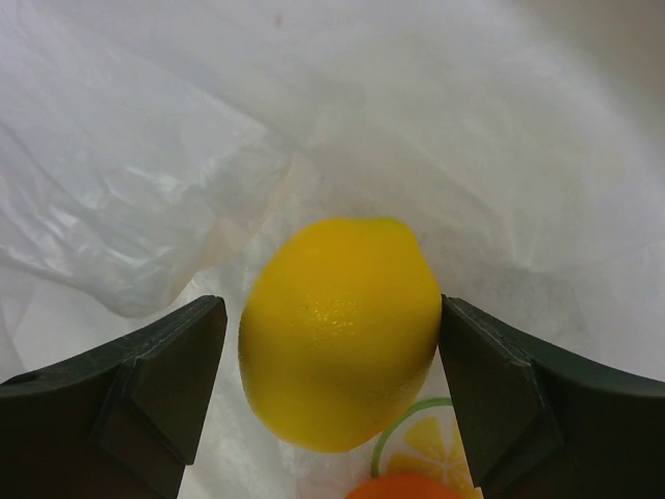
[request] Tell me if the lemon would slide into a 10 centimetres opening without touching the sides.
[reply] yep
